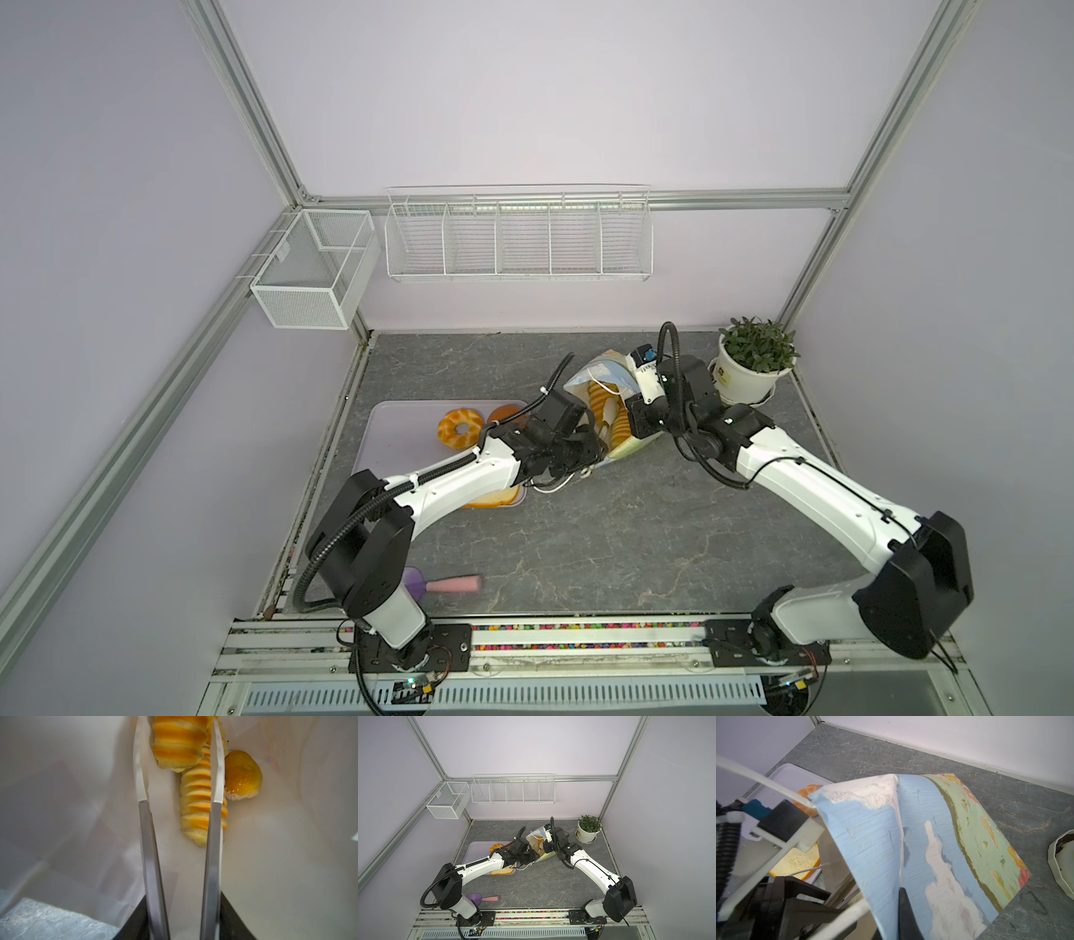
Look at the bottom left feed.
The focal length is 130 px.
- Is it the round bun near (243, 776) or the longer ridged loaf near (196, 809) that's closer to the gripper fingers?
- Among the round bun near (243, 776) and the longer ridged loaf near (196, 809), the end effector's fingertips are closer to the longer ridged loaf.
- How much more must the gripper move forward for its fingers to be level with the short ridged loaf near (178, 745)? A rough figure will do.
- Counting only the direction the gripper points, the short ridged loaf near (178, 745) is ahead of the jaw tips by 96 mm.
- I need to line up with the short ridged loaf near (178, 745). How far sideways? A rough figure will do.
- To be in line with the short ridged loaf near (178, 745), the fingertips should slide 1 mm left.
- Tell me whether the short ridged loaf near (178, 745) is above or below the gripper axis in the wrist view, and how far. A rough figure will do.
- To line the gripper up with the short ridged loaf near (178, 745) in its own frame, it must move 100 mm up.
